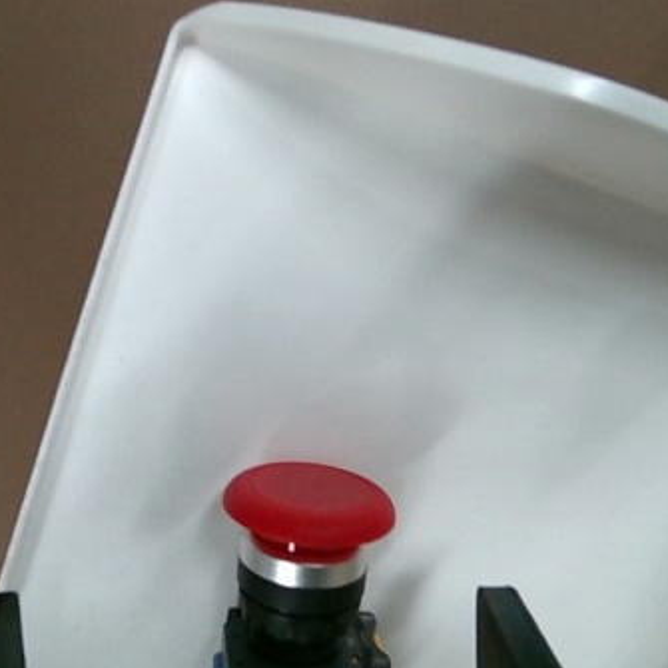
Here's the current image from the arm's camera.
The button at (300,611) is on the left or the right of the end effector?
Right.
